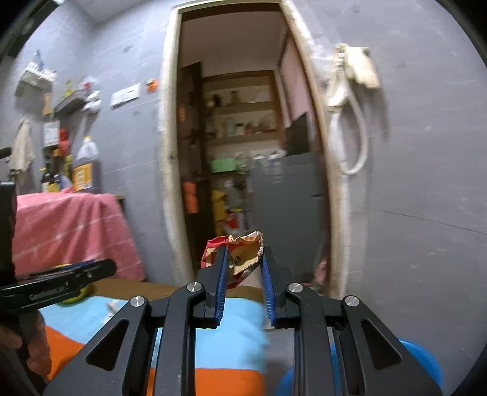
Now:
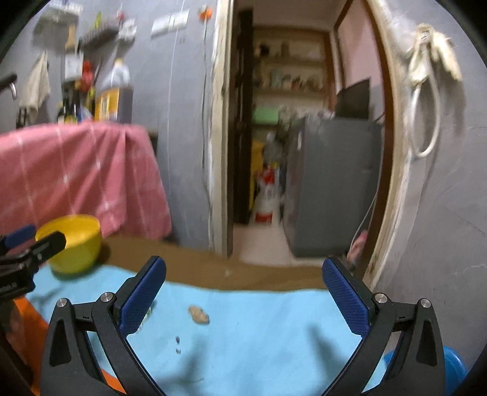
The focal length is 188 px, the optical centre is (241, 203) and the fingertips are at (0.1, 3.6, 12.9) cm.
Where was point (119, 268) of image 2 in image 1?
[102, 296]
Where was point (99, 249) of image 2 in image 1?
[88, 288]
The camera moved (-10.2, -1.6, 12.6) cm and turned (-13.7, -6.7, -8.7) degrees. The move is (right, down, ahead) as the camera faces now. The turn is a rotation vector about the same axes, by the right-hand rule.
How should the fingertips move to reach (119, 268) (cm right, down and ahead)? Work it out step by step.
Same point in image 1: (102, 296)
Lens distortion: too large to triangulate
Depth by eye ~ 23.4 cm
Right of the camera ~ -19.0 cm
Down from the camera ~ 10.2 cm
From the fingertips = (right, down, depth) - fingertips = (-19.0, 10.2, 23.4) - (0.1, 3.6, 12.9) = (-19.1, 6.6, 10.5) cm
Between the fingers? no
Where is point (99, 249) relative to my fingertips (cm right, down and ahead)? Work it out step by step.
Same point in image 1: (88, 288)
Lens distortion: too large to triangulate
Depth by eye ~ 24.1 cm
Right of the camera ~ -23.7 cm
Down from the camera ~ 7.7 cm
From the fingertips = (right, down, depth) - fingertips = (-23.7, 7.7, 24.1) - (0.1, 3.6, 12.9) = (-23.8, 4.1, 11.2) cm
Between the fingers? no
